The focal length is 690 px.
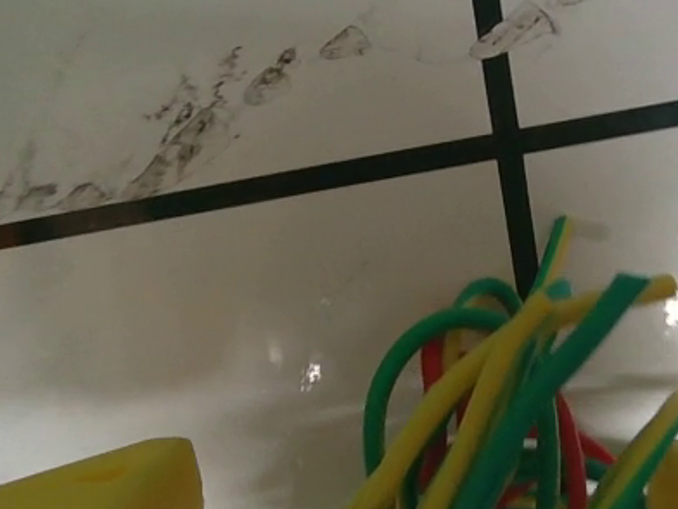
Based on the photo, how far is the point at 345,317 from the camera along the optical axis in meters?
0.112

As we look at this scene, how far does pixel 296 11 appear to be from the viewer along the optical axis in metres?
0.096

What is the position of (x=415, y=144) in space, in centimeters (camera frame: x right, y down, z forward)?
(1.2, -1.6, 10.1)

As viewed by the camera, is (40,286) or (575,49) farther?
(40,286)

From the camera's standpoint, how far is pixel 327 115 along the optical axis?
0.101 m

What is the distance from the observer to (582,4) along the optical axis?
9.1 cm

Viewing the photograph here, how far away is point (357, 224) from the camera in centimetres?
10.6

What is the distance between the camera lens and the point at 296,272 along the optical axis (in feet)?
0.361

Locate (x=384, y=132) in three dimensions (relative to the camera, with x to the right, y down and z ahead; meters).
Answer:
(0.007, -0.018, 0.101)

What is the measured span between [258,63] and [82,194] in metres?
0.035

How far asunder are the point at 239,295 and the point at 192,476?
29mm

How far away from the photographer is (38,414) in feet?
0.407

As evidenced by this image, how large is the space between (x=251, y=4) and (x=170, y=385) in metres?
0.063

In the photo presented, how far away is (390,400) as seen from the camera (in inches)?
4.53

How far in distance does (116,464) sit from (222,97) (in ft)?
0.169

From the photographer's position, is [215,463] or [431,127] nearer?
[431,127]
